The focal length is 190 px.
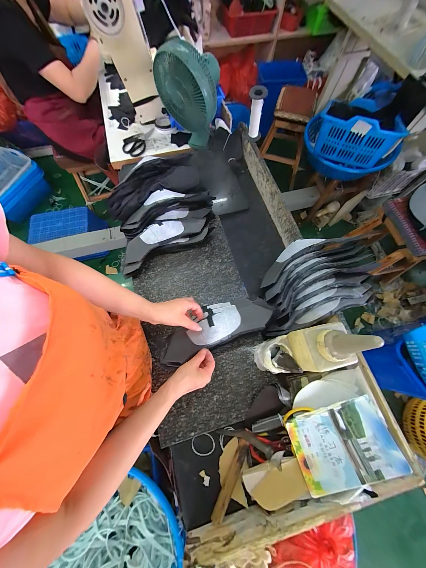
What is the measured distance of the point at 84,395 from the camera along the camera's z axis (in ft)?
0.657

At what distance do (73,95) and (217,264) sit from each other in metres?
1.067

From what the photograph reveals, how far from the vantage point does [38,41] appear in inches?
29.56

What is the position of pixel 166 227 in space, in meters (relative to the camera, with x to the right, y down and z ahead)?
(-0.148, -0.179, 0.604)

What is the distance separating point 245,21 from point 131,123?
1204mm

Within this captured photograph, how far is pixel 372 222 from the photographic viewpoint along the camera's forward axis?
1069 mm

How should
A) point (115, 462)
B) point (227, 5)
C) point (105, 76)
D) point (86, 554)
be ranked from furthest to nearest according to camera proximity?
point (227, 5), point (105, 76), point (86, 554), point (115, 462)

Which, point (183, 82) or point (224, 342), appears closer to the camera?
point (224, 342)

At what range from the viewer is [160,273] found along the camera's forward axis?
2.092 feet

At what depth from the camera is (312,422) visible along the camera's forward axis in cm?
45.4

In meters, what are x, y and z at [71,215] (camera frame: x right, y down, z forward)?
(-0.981, -0.478, 1.328)

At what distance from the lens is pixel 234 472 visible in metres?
0.460

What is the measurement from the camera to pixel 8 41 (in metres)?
0.730

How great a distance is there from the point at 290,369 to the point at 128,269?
537mm

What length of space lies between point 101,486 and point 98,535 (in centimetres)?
56.0

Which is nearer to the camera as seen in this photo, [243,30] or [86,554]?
[86,554]

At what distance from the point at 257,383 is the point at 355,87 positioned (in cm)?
209.1

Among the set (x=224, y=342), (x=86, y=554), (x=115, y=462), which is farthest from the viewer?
(x=86, y=554)

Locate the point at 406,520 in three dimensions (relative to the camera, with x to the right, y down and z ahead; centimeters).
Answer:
(98.0, 119.6, 96.5)

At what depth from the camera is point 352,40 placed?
1129mm

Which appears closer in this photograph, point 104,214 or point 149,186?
point 149,186

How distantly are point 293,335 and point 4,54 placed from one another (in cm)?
150.6

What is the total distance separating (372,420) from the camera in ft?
1.418
